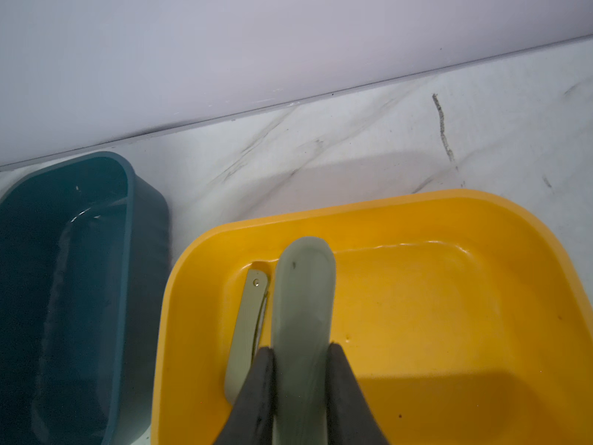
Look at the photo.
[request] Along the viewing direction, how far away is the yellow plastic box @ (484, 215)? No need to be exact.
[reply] 16 cm
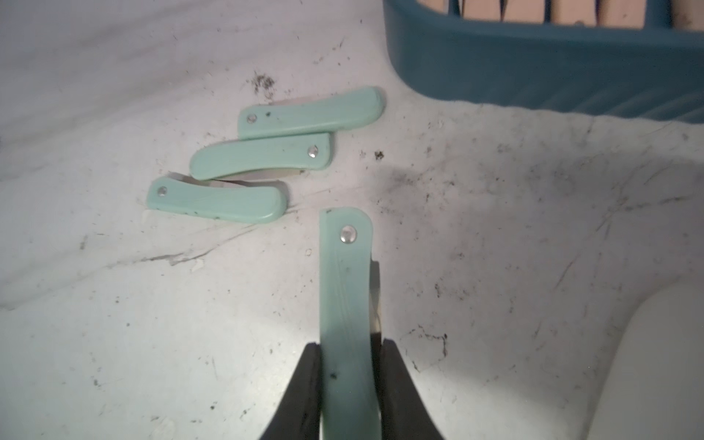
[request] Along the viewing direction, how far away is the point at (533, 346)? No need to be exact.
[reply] 13 cm
